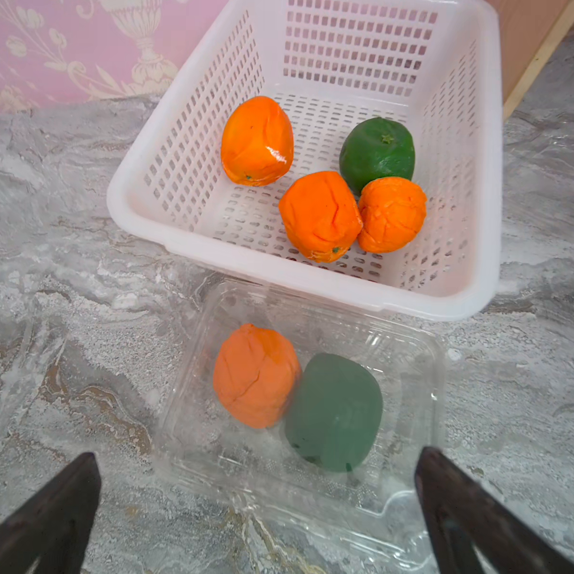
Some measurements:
Moving straight along its axis, the tool tip reaches the level of the large orange at (258,140) after 26.2 cm.
The distance from the fingertips to the white basket at (401,60) is 44.0 cm.
The distance from the fingertips to the green fruit at (379,152) is 28.3 cm.
